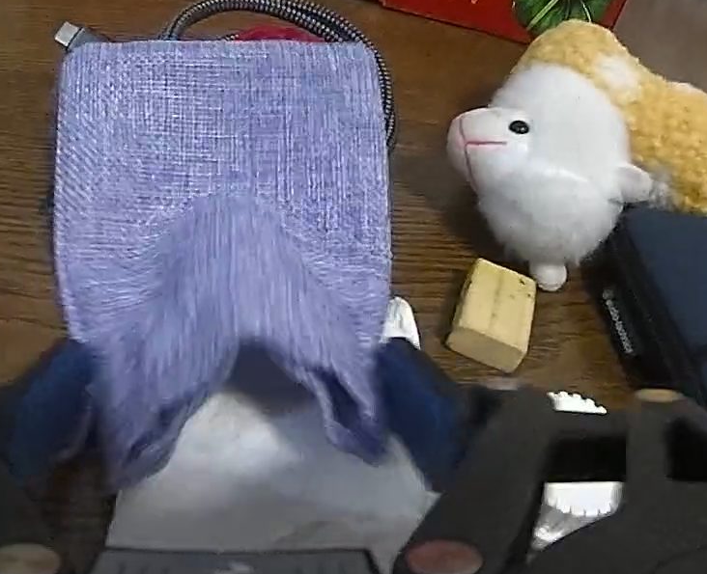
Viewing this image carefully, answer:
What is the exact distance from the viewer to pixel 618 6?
1.165 ft

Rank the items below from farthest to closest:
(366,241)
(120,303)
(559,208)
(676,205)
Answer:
1. (676,205)
2. (559,208)
3. (366,241)
4. (120,303)

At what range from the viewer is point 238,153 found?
0.624 feet

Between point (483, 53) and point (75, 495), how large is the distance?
0.957 ft

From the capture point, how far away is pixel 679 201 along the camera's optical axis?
0.255 meters

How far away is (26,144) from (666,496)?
0.680 ft

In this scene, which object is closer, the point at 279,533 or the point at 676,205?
the point at 279,533

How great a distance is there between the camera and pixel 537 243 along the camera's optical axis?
0.218 metres

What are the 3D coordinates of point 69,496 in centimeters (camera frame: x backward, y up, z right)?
(-14.0, -4.6, -5.8)

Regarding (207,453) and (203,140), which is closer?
(207,453)

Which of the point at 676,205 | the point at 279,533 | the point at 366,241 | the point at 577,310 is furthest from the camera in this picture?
the point at 676,205

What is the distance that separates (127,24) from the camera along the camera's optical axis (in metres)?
0.278

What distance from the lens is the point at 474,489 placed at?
81mm

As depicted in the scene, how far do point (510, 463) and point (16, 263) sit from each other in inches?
5.71

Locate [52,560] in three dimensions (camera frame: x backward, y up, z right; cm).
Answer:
(-6.1, -2.7, -2.7)

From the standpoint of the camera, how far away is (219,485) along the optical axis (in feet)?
0.459

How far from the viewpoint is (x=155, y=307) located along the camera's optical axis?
0.158m

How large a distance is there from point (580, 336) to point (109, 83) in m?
0.163

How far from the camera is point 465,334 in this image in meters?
0.197

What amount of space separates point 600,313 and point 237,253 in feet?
0.436

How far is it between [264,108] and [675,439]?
144 mm

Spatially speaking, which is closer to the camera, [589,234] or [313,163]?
[313,163]

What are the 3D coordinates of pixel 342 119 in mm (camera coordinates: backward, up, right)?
(-199, 47, -3)
